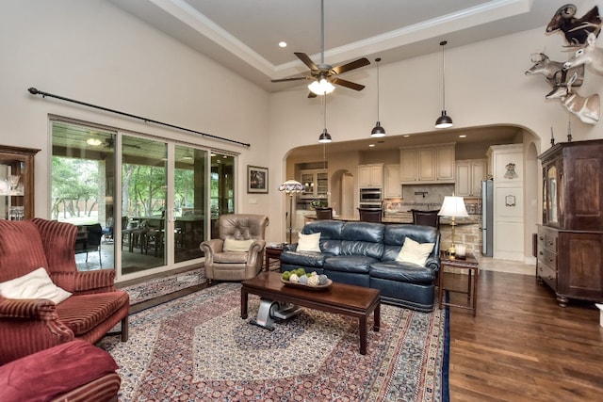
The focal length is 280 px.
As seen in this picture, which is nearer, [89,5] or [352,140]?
[89,5]

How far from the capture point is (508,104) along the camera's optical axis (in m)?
4.68

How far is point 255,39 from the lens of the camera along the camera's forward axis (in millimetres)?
5273

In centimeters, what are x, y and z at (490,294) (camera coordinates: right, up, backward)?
(256, -127, -382)

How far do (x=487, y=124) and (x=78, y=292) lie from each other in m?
6.05

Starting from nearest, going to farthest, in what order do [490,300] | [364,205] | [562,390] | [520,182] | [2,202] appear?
[562,390]
[2,202]
[490,300]
[520,182]
[364,205]

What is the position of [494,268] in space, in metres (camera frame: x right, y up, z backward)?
(3.58, -1.26, -5.22)

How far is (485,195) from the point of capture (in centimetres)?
636

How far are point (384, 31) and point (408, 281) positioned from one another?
436 centimetres

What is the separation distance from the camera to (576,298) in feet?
11.0

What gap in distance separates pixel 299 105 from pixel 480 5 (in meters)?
3.83

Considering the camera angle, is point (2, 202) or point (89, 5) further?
point (89, 5)

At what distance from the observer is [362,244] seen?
4230mm

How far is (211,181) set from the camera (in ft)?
19.4

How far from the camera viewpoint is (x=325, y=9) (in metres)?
4.44

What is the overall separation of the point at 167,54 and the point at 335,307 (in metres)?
4.94

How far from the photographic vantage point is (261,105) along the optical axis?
7004 millimetres

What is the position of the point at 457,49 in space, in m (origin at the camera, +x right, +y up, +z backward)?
(2.80, 2.72, -5.05)

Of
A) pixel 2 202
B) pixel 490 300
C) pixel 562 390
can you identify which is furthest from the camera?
pixel 490 300

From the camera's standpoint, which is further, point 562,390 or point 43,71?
point 43,71

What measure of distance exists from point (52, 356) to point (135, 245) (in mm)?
3632

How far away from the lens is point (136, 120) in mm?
4414

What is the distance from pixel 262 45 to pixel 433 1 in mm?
3032
